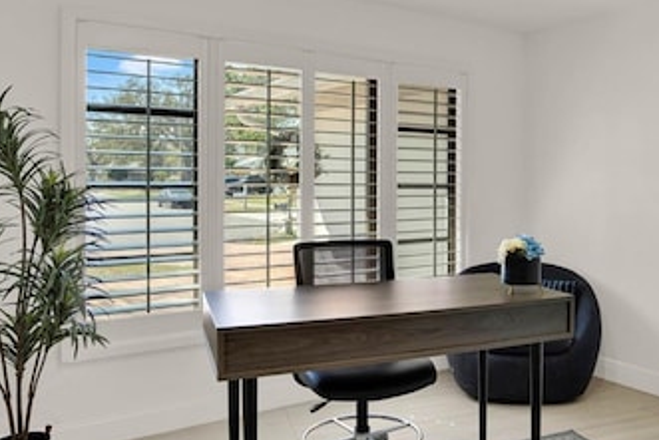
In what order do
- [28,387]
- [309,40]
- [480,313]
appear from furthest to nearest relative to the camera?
[309,40] → [28,387] → [480,313]

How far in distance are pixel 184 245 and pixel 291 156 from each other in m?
0.78

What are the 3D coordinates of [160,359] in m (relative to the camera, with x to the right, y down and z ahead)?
(-0.85, 0.71, 3.77)

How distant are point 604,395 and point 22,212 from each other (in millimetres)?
3309

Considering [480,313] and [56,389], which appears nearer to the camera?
[480,313]

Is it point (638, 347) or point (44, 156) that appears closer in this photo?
point (44, 156)

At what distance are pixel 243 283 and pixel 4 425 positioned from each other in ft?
4.02

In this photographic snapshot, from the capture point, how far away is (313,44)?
405 centimetres

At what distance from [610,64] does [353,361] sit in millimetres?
3004

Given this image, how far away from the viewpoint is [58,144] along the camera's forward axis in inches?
136

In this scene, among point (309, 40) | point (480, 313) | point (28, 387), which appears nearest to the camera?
point (480, 313)

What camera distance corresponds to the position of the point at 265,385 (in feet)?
13.4

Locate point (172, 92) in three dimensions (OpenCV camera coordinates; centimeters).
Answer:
(-81, -69, 367)

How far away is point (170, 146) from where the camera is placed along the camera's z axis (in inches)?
144

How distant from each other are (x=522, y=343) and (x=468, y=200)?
2.34 meters

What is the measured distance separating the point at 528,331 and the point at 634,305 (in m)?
2.03

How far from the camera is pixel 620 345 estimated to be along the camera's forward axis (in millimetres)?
4240

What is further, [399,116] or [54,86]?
[399,116]

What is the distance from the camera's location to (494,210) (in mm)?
4878

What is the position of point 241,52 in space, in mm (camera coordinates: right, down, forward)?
(-485, -958, 3843)

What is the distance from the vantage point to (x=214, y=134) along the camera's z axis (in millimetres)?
3766

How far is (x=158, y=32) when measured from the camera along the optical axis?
3627mm

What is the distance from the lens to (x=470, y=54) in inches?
184
